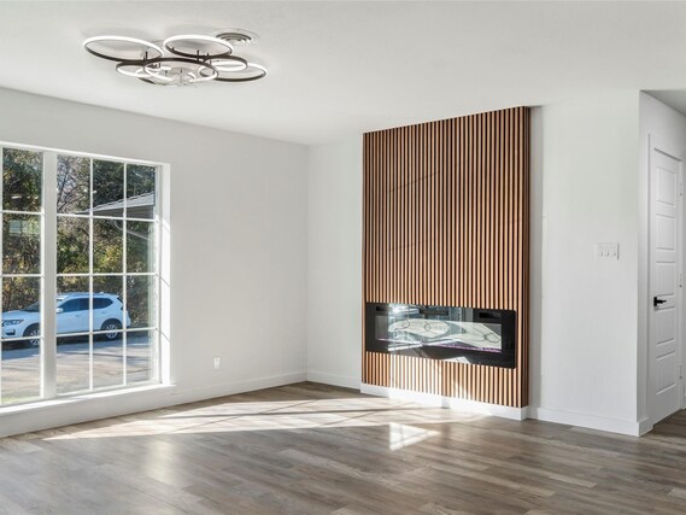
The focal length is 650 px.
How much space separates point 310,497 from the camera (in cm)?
375

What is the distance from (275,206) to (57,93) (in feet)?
8.50

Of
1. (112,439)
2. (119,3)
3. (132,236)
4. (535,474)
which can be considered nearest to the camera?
(119,3)

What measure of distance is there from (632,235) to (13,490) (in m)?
4.65

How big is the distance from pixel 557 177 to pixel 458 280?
49.5 inches

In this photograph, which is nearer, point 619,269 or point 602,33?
point 602,33

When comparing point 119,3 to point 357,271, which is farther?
point 357,271

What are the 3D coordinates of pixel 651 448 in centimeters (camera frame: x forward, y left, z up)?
(472, -224, -138)

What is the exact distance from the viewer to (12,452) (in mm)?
4605

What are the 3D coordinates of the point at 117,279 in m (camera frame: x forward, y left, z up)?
(5.90, 2.03, -0.20)

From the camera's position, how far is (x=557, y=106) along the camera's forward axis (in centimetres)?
550

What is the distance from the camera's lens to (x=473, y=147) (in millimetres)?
5907

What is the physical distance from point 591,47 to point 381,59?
130 centimetres

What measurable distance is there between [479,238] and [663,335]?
5.86ft

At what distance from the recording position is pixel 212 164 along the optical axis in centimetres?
650

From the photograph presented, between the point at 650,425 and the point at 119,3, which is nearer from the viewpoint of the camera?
the point at 119,3

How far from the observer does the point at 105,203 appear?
19.2 ft

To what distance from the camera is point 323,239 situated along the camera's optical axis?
733 cm

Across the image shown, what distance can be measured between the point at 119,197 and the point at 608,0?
4363 mm

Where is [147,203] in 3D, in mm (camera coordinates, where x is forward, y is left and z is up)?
(6168, 1842, 512)

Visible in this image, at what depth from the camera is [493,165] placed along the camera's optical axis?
5773 millimetres

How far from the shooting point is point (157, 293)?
620 centimetres

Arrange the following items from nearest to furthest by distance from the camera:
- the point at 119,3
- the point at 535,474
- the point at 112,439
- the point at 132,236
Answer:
the point at 119,3 < the point at 535,474 < the point at 112,439 < the point at 132,236
